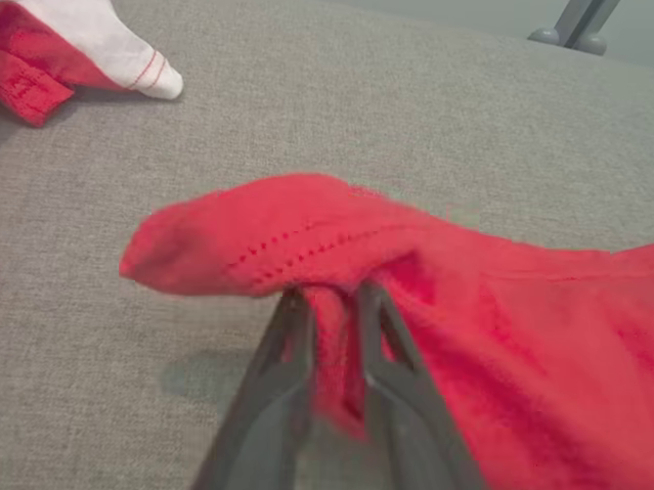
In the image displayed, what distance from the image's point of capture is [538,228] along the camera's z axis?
0.225m

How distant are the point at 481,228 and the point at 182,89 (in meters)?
0.153

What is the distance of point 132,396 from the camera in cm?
15.9

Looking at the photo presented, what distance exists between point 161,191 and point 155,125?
0.039 m

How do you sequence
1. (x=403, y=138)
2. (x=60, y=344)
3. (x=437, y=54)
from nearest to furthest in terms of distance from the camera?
(x=60, y=344)
(x=403, y=138)
(x=437, y=54)

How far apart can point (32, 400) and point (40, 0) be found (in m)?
0.155

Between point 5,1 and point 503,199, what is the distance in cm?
22.4

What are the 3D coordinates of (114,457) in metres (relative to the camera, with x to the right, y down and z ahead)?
(-0.061, 0.061, 0.150)

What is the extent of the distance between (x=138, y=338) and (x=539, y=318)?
135 millimetres

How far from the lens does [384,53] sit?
0.970 feet

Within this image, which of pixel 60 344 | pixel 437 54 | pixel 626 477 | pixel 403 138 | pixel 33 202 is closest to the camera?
pixel 626 477

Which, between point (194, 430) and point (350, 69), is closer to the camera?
point (194, 430)

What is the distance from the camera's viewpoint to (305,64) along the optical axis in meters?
0.273

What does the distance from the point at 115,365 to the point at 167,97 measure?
12.6 centimetres

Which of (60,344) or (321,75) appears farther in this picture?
(321,75)

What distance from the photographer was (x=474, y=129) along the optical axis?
10.28 inches

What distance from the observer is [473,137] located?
0.840 feet

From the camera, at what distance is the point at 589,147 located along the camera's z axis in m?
0.269

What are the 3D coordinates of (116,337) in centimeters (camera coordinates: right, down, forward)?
(-6.8, 3.0, 16.8)

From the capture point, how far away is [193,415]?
159mm

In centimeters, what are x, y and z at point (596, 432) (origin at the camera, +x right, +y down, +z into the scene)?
(7.6, 5.3, 14.2)

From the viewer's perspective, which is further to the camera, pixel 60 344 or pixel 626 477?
pixel 60 344

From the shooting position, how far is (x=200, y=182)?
0.686ft
